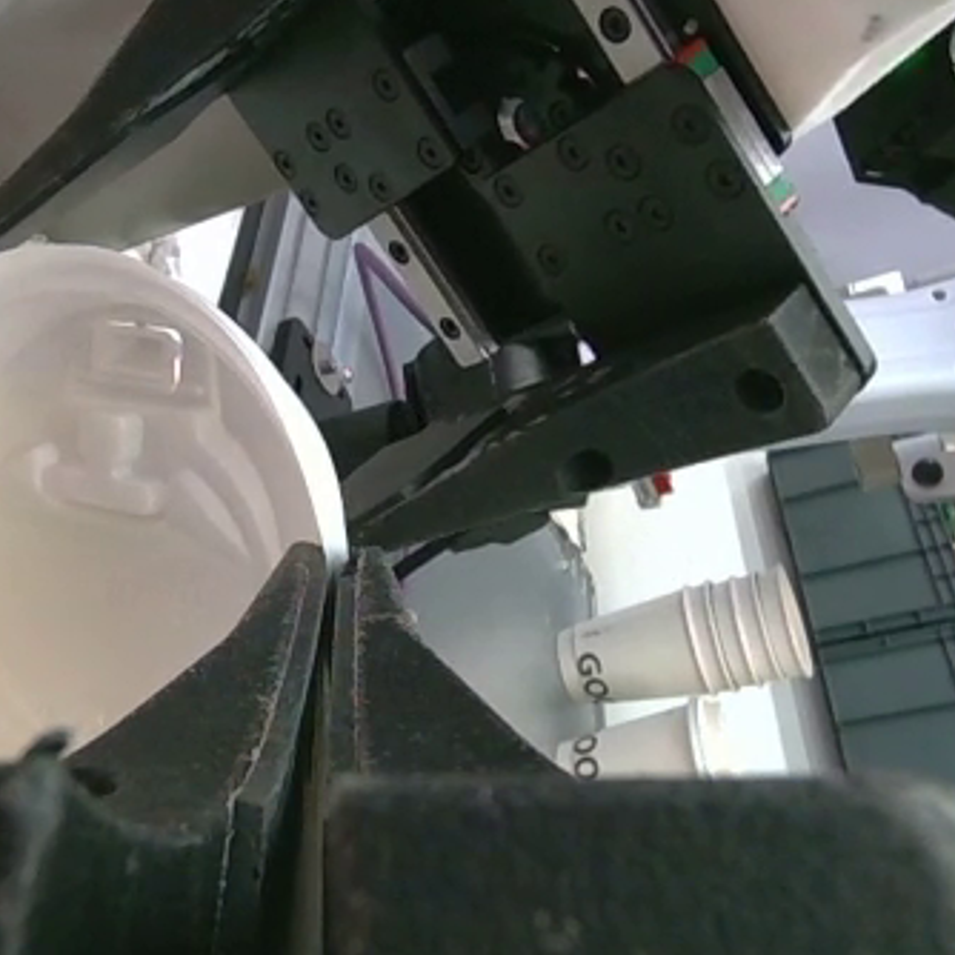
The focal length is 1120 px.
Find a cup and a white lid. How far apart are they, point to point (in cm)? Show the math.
Cup: pixel (733, 633), depth ≈ 83.9 cm
White lid: pixel (72, 473), depth ≈ 17.2 cm
Difference in the image plane ≈ 34.3 cm
Depth difference = 83.9 - 17.2 = 66.7 cm
Total distance = √(difference in the image plane² + depth difference²) = √(34.3² + 66.7²) = 75.0 cm
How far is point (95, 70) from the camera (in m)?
0.369
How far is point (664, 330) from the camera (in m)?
0.196
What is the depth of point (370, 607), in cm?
11.7
